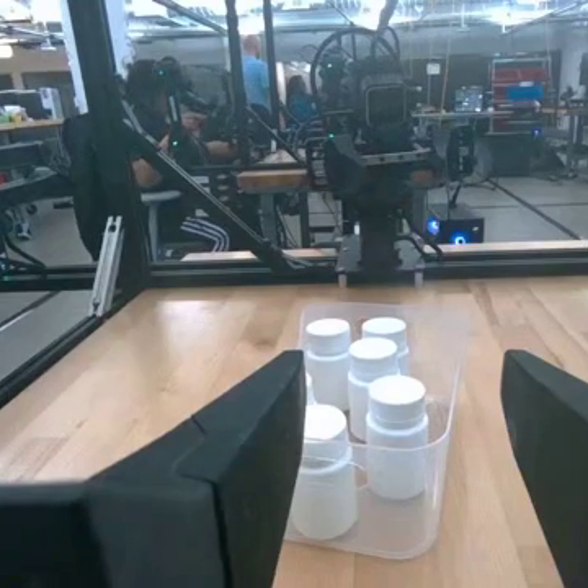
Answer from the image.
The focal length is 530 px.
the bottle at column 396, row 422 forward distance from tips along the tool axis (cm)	17.6
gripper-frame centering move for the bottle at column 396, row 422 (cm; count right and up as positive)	(1.1, -13.0)
